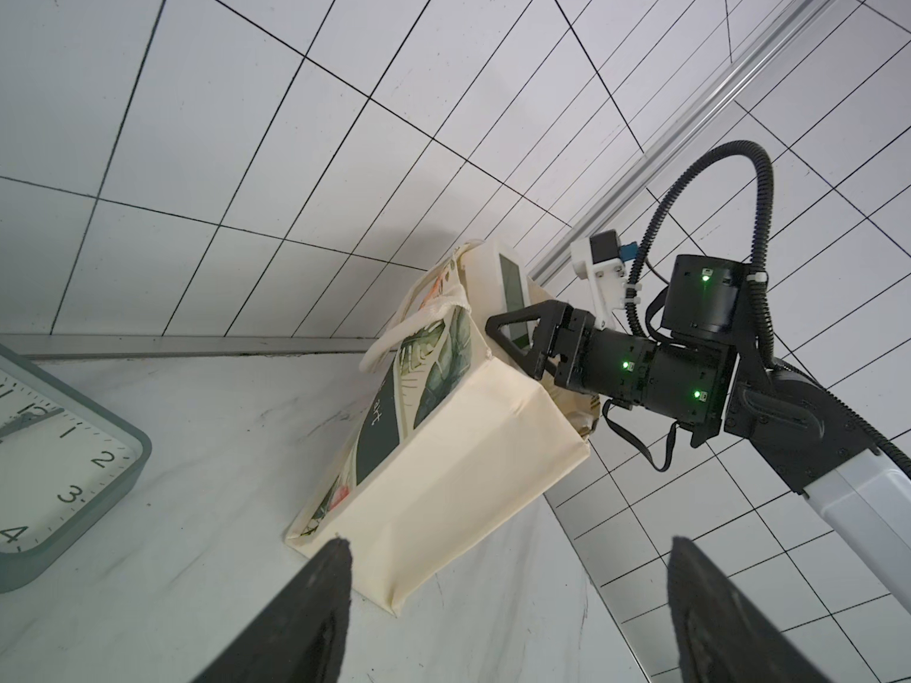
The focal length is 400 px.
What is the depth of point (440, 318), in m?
0.340
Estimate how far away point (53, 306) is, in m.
0.332
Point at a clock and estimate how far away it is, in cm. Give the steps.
Location: (28, 459)
Endpoints: (31, 362), (31, 580)
Size in the image = 580 - 362 = 218 px
Physical size: about 13.2 cm
Depth = focal length * physical size / size in the image = 400 * 13.2 / 218 = 24.2 cm
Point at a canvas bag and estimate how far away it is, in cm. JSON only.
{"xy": [463, 442], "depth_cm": 32.8}
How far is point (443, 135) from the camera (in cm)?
41.4
